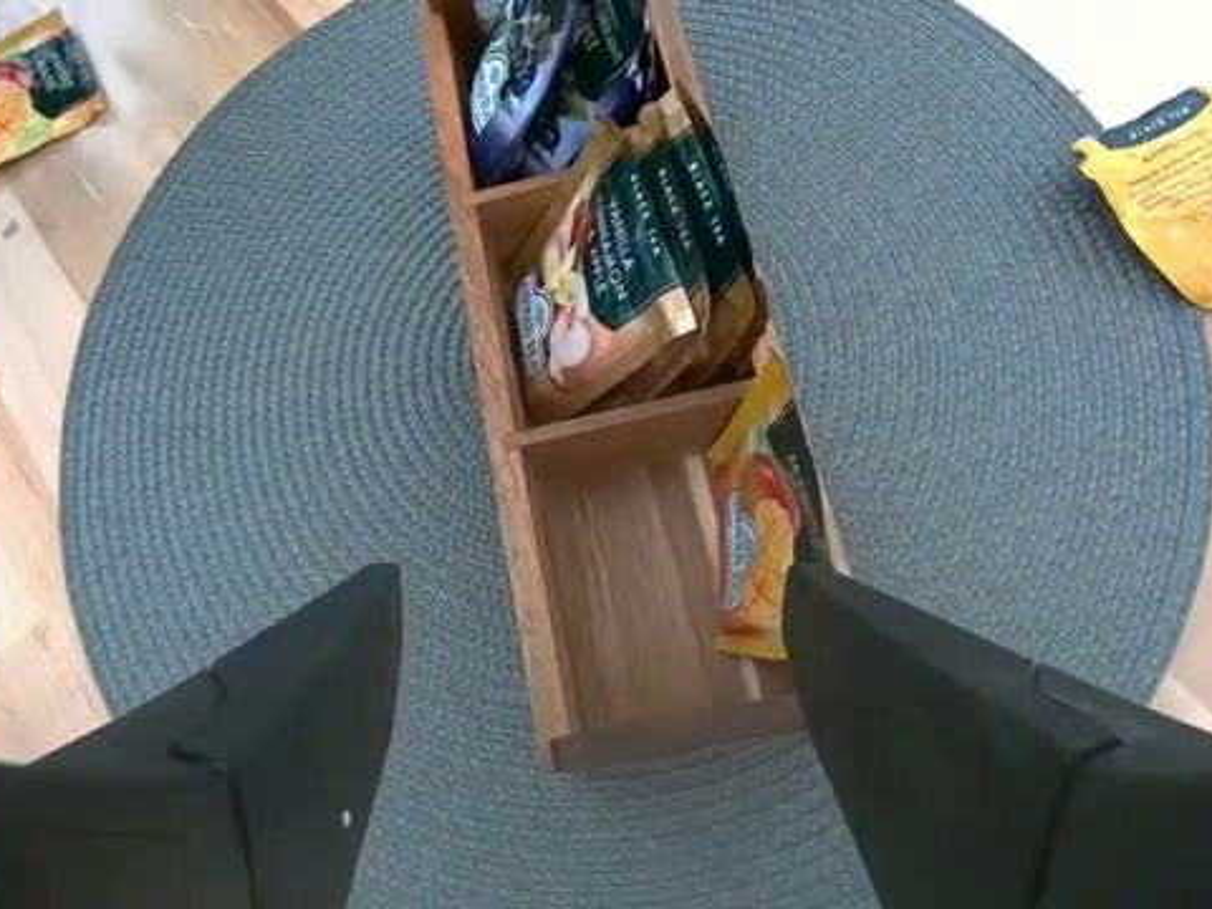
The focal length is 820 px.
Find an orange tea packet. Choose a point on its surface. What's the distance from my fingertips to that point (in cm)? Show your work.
Where the fingertips would meet: at (603, 599), depth ≈ 10.9 cm
Orange tea packet: at (758, 458), depth ≈ 20.0 cm
Ahead = object depth − fingertip depth = 20.0 − 10.9 = 9.1 cm
Right of the fingertips ≈ 4.7 cm
Down from the fingertips ≈ -1.9 cm
Distance = √(ahead² + right² + down²) = √(9.1² + 4.7² + (-1.9)²) = 10.4 cm
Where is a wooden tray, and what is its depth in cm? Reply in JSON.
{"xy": [640, 695], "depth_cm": 22.7}
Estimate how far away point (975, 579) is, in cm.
22.9
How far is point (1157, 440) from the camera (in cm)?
23.1
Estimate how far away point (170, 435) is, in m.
0.29
